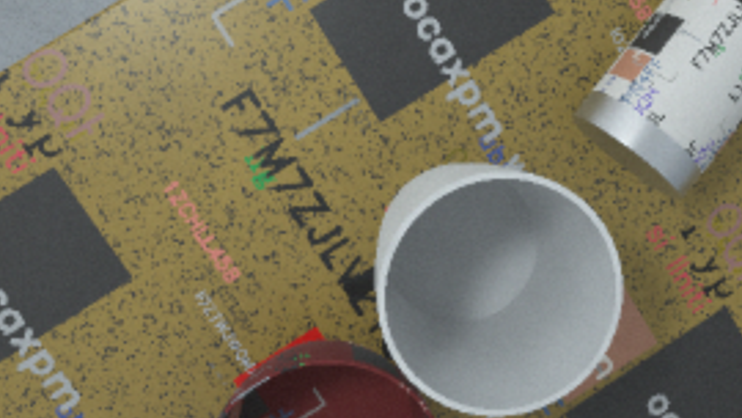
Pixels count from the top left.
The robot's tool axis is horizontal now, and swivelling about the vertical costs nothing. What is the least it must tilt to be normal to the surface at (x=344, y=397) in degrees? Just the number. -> 90
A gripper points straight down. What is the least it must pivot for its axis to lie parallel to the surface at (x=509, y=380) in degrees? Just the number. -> 2
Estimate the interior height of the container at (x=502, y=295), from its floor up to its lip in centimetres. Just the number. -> 10.8
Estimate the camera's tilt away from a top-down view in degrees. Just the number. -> 8
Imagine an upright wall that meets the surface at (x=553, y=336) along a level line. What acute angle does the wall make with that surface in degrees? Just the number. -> 3
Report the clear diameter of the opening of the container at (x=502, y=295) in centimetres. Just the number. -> 9.0
